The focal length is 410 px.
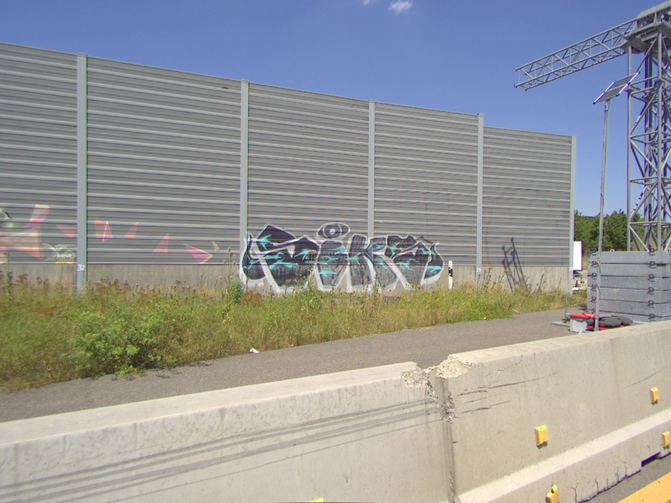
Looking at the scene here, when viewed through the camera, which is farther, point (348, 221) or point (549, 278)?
point (549, 278)

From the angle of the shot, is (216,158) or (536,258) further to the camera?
(536,258)

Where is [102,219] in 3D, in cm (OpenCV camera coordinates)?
(-587, -78, 1028)

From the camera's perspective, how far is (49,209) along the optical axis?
389 inches

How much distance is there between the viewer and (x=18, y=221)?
9.64 meters

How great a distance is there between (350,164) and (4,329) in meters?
9.82

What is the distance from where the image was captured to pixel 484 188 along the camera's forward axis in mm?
14383

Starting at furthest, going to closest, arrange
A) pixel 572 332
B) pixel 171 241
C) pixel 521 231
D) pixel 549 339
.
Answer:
pixel 521 231 → pixel 171 241 → pixel 572 332 → pixel 549 339

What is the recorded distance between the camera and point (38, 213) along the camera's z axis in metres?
9.78

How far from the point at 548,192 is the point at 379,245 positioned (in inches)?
273

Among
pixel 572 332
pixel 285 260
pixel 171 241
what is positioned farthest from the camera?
pixel 285 260

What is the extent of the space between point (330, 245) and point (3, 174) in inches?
331

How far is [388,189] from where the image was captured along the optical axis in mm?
13325

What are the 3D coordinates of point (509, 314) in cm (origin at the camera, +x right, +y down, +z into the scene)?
(419, 145, 1005)

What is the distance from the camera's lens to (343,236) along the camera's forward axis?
1276 cm

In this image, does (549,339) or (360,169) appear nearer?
(549,339)

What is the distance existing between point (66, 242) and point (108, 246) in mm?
920

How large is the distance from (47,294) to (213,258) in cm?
392

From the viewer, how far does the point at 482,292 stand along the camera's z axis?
1202cm

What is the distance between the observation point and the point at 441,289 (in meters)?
12.7

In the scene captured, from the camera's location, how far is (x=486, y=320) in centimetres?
909

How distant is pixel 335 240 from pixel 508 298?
213 inches

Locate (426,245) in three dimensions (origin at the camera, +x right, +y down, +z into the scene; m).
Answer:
(3.02, -0.19, 13.78)
